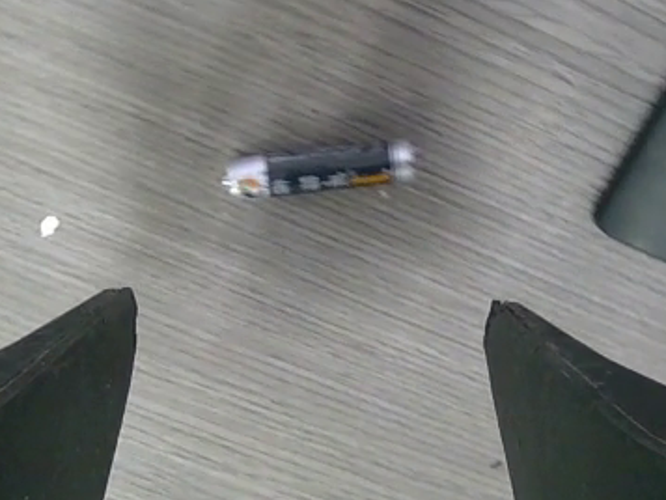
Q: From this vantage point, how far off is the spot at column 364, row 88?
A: Around 16.5 centimeters.
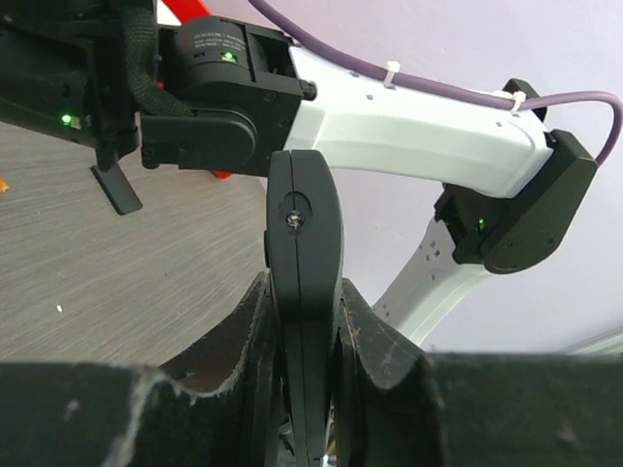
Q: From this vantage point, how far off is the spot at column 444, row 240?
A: Around 40.4 centimeters.
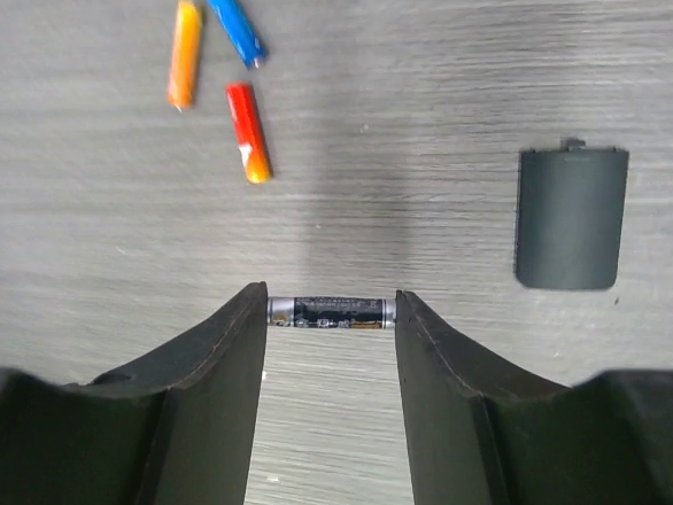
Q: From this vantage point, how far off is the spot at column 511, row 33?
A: Around 16.9 centimeters.
